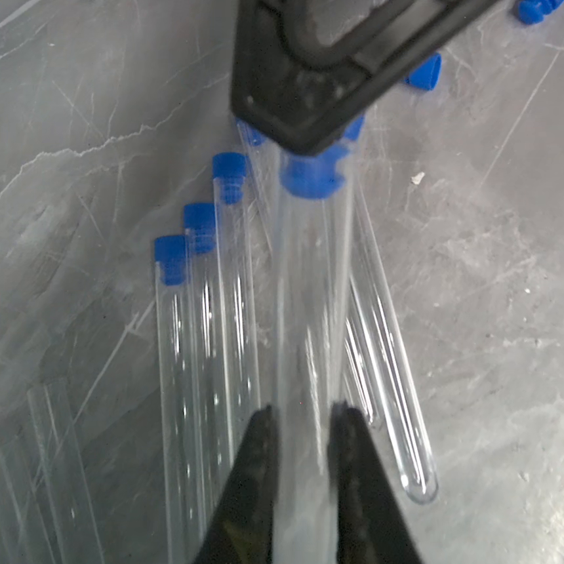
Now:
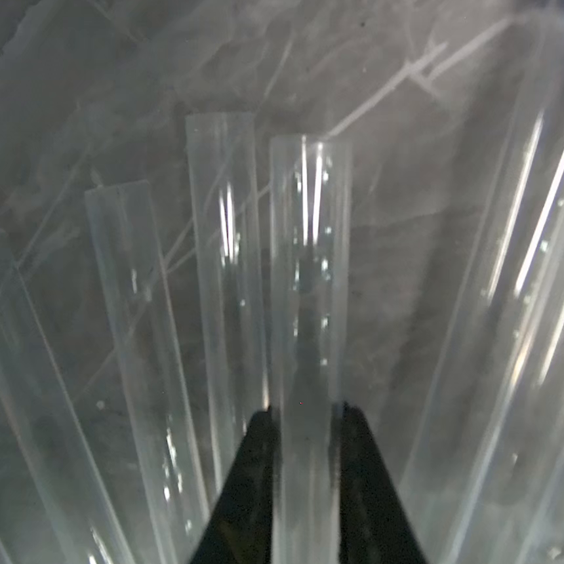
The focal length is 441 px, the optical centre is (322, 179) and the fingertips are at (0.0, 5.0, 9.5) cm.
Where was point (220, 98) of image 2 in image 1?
[49, 375]
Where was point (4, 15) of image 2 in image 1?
out of view
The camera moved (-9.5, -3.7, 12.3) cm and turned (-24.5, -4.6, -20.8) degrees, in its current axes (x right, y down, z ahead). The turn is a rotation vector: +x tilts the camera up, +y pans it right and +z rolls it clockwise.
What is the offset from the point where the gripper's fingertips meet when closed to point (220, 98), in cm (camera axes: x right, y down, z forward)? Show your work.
Match in image 1: (49, 375)
Lens distortion: small
Corrected for the turn = (49, 375) rotated by (24.5, 4.6, 20.8) degrees = (92, 83)
Parallax in x = 92 - 220 = -128 px
Pixels from centre = 92 - 322 = -230 px
Depth = (focal length · move right - pixels from centre · move ahead) / parallax = (441 · (-9.5) - (-230) · 12.3) / (-128) = (-4189.5 - (-2829)) / (-128) = -1360.5 / (-128) = 10.6 cm
Right of the camera ≈ -2.4 cm
Down from the camera ≈ -1.8 cm
Offset = (right, down, depth) - fingertips = (-2.4, -1.8, 10.6) - (0.0, 5.0, 9.5) = (-2.4, -6.8, 1.1) cm
Would the fingertips close on that exact spot? no
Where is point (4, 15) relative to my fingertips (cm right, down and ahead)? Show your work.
Match in image 1: out of view, so can't triangulate
Depth ≈ 12.0 cm
Right of the camera ≈ -8.7 cm
Down from the camera ≈ -4.2 cm
Offset = (right, down, depth) - fingertips = (-8.7, -4.2, 12.0) - (0.0, 5.0, 9.5) = (-8.7, -9.2, 2.5) cm
Would the fingertips close on that exact spot? no
